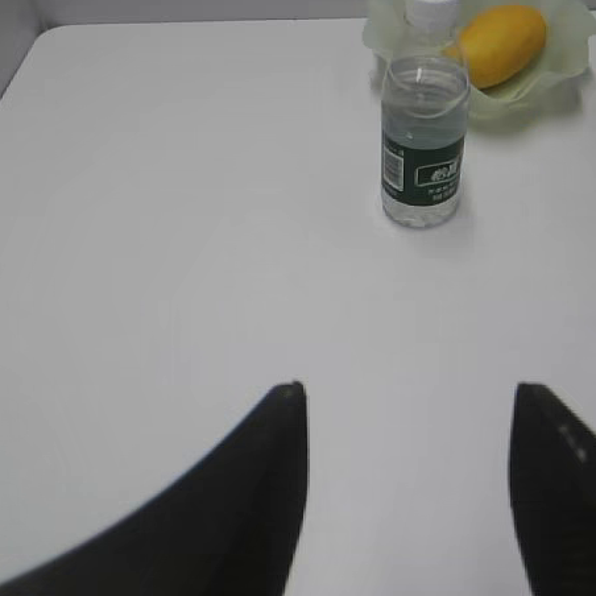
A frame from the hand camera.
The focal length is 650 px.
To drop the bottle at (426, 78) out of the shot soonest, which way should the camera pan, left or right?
left
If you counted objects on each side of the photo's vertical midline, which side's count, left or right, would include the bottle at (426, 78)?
right
